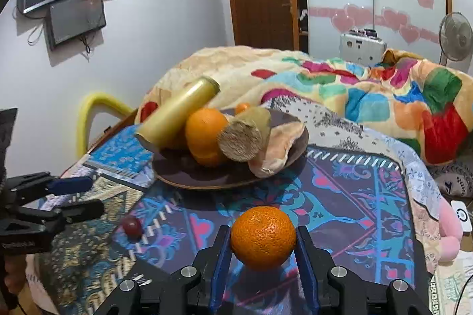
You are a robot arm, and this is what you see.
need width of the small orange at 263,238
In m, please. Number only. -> 0.036
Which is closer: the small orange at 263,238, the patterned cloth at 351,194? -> small orange
